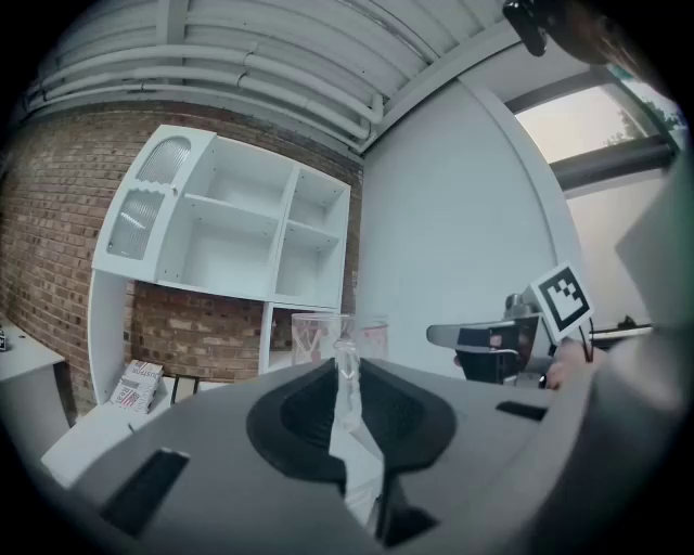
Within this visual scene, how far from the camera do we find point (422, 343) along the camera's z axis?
0.716m

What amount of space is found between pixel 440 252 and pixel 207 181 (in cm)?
119.9

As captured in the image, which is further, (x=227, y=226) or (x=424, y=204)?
(x=424, y=204)

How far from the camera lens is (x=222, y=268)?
67.1 centimetres

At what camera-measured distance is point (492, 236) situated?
53.5cm

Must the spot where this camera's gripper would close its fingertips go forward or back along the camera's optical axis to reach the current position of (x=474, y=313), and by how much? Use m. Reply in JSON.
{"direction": "forward", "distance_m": 0.449}

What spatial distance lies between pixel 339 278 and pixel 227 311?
60.3 cm

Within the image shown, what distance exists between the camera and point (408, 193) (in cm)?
93.1

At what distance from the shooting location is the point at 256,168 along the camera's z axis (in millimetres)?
677

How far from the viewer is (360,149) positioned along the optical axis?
1184 millimetres

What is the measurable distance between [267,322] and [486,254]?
90.2 cm

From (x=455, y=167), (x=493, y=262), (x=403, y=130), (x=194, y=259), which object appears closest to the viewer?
(x=493, y=262)

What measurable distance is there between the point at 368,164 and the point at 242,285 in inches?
56.69

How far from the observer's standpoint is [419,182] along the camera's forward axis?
0.870 m

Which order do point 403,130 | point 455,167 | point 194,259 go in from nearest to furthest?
point 194,259 → point 455,167 → point 403,130

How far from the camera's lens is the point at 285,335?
86.2 centimetres

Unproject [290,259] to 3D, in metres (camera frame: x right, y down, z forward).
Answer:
(-0.310, -0.096, 0.856)

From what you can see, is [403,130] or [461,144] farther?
[403,130]

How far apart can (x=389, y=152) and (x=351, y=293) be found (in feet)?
3.855

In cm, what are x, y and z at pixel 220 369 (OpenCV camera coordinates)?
(-65.3, 47.5, 65.5)

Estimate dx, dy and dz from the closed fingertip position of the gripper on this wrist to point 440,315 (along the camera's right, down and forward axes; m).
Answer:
(0.416, 0.122, 0.564)

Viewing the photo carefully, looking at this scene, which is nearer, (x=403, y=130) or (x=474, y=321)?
(x=474, y=321)

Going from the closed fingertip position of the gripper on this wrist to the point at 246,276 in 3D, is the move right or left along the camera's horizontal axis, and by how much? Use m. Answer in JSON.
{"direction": "left", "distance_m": 0.501}

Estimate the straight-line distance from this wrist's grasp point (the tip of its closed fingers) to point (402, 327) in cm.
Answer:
79.4

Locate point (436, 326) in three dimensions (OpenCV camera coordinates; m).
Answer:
(0.112, 0.063, 0.187)

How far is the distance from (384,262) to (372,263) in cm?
10.5

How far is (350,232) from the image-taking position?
120.4cm
